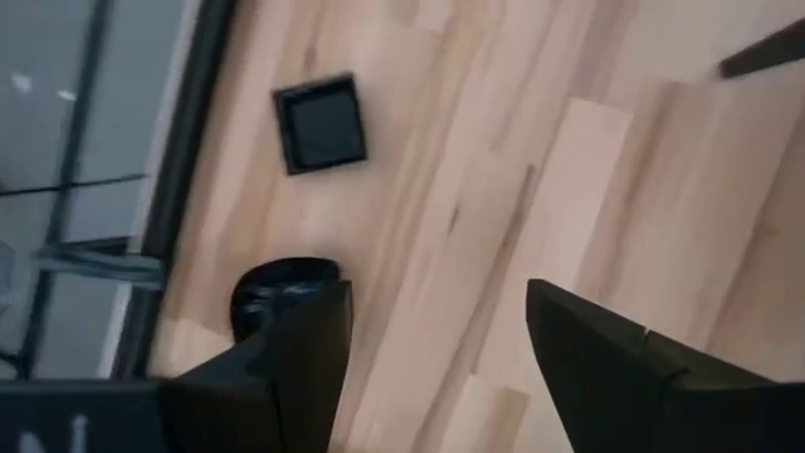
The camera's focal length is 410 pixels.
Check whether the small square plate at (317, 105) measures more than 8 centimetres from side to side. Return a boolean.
false
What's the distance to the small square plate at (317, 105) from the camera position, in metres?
0.292 metres
